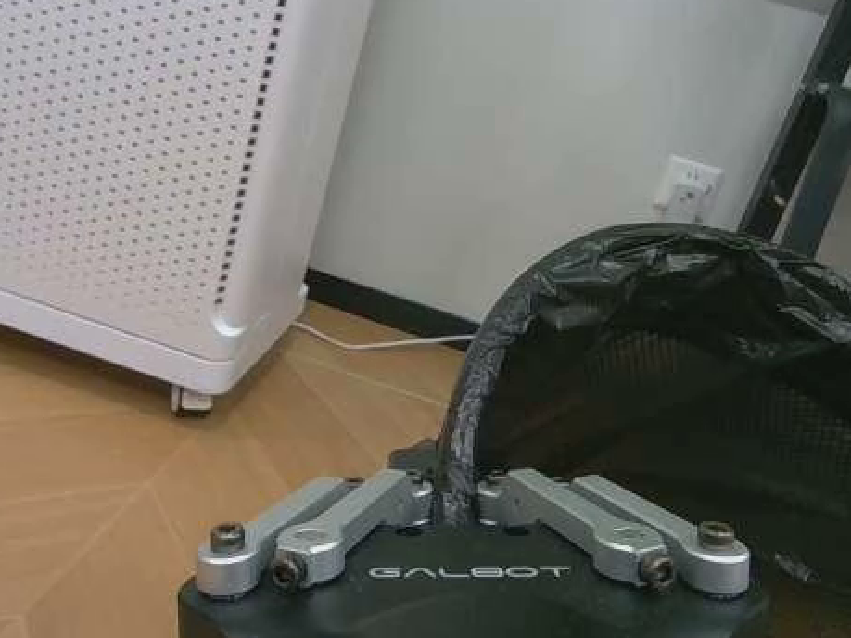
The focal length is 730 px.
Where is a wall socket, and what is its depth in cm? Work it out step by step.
Location: (688, 190)
Edges: (660, 184), (713, 201)
Span in the image = √((713 - 660)² + (201 - 184)²) = 56 px
Physical span ≈ 8.9 cm
Distance = focal length · physical span / span in the image = 730 · 8.9 / 56 = 116.0 cm
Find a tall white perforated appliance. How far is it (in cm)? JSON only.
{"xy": [86, 43], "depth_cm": 74.5}
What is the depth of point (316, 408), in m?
1.00
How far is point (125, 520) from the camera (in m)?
0.70
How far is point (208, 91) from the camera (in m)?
0.74
